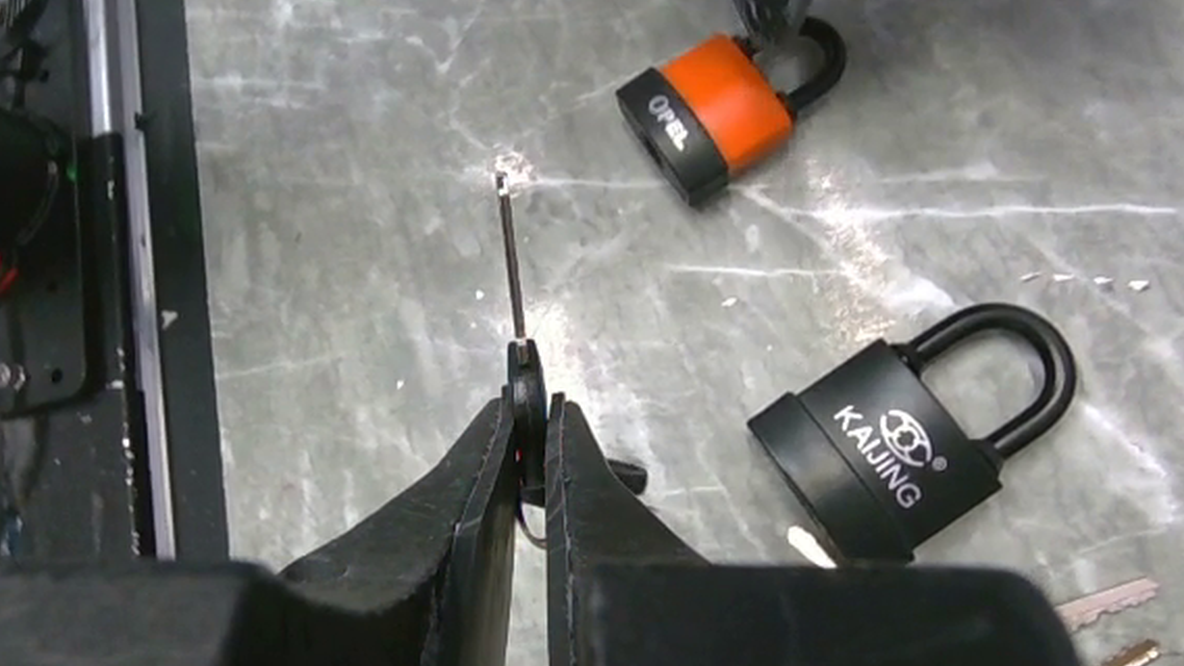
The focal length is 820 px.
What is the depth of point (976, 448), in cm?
22.4
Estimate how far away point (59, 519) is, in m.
0.335
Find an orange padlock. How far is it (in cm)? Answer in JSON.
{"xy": [706, 113], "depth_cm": 26.3}
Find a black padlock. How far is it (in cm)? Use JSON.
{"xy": [868, 448], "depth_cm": 22.8}
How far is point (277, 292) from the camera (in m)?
0.326
